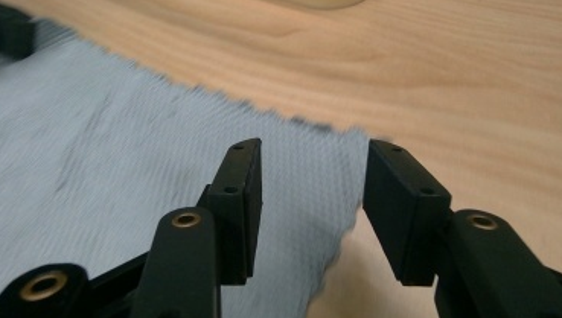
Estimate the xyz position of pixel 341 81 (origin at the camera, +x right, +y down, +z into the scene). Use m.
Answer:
(0.031, -0.040, 0.169)

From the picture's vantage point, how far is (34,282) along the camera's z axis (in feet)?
0.186

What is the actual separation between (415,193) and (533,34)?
170 mm

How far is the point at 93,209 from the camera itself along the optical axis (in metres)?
0.141

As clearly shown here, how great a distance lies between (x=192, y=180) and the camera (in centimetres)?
14.4

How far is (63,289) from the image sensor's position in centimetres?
5.5

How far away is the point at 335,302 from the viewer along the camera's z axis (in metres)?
0.113

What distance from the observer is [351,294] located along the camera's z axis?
4.49 inches

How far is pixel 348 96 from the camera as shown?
0.536 ft

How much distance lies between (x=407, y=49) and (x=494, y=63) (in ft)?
0.144

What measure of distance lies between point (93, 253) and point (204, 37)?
0.437 ft

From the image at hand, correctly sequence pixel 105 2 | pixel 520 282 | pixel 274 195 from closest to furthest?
pixel 520 282
pixel 274 195
pixel 105 2

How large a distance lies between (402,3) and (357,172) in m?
0.129

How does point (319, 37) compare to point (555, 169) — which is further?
point (319, 37)

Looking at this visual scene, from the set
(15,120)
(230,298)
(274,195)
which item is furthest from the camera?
(15,120)

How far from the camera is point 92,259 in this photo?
0.129 meters

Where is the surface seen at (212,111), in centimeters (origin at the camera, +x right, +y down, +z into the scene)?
(-3.4, -2.4, 16.5)

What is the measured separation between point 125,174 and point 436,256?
0.427 ft

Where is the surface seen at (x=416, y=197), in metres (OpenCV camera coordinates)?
(0.029, 0.008, 0.071)

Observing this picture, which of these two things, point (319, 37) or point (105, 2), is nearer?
point (319, 37)

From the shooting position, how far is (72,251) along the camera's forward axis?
13.2cm

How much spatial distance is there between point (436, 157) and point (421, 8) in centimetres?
11.0
